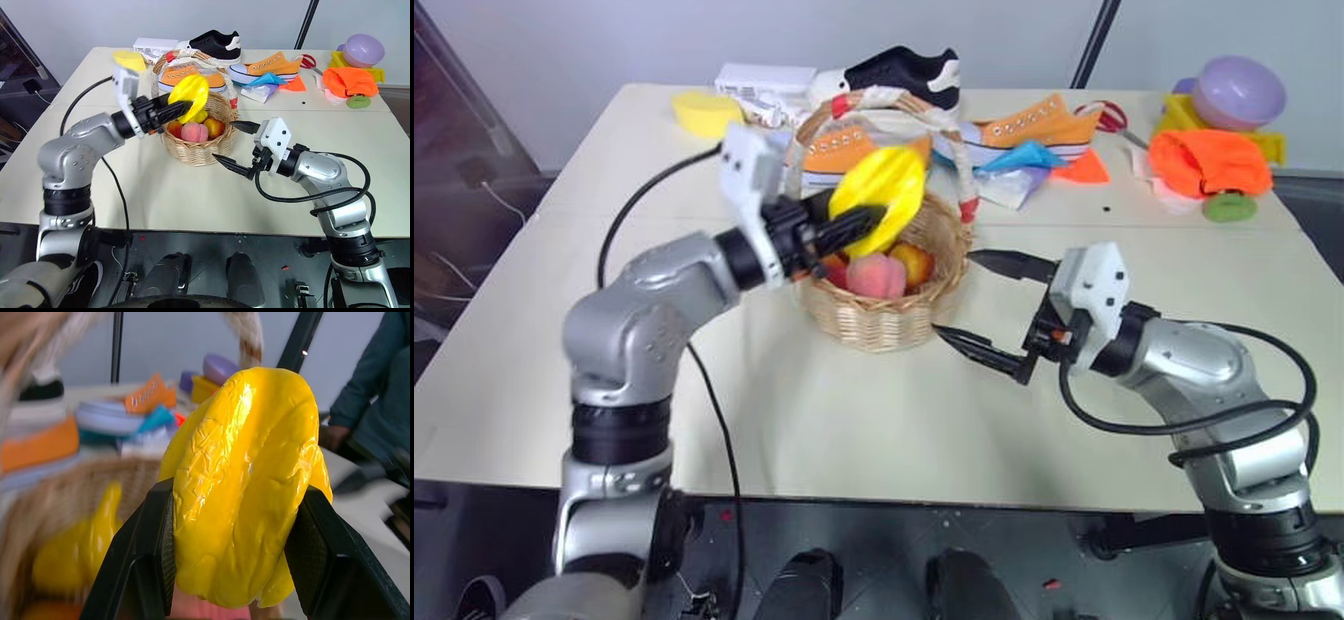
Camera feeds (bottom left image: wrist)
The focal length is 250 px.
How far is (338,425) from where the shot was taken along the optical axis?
0.849m

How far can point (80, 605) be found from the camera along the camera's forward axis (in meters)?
0.188

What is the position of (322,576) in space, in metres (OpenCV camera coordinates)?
(0.029, 0.027, 0.063)

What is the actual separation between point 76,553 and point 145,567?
6.01 inches

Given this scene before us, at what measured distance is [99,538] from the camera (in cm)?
18.7

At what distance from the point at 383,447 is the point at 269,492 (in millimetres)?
886

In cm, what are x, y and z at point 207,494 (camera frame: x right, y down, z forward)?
(0.1, 0.8, 7.4)

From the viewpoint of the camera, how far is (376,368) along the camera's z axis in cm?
80.0

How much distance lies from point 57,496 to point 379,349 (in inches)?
38.92

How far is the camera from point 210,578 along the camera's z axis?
7.7 centimetres

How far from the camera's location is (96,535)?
187 millimetres

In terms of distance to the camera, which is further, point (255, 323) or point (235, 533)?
point (255, 323)

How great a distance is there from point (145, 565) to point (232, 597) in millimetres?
31

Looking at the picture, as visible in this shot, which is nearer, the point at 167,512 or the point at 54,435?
the point at 167,512

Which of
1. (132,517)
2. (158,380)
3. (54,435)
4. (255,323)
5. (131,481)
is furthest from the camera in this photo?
(158,380)

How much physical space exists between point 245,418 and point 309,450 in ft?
0.077

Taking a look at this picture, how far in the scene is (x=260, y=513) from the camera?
7.3 cm

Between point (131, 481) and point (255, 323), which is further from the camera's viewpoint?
point (131, 481)

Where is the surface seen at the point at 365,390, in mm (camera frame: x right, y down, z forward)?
(524, -252, 814)

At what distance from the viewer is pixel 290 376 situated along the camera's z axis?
0.088m

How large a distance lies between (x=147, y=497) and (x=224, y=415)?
1.38 inches

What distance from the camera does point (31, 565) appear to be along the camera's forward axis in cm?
18.9

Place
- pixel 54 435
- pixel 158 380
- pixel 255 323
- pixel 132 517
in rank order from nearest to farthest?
pixel 132 517
pixel 255 323
pixel 54 435
pixel 158 380
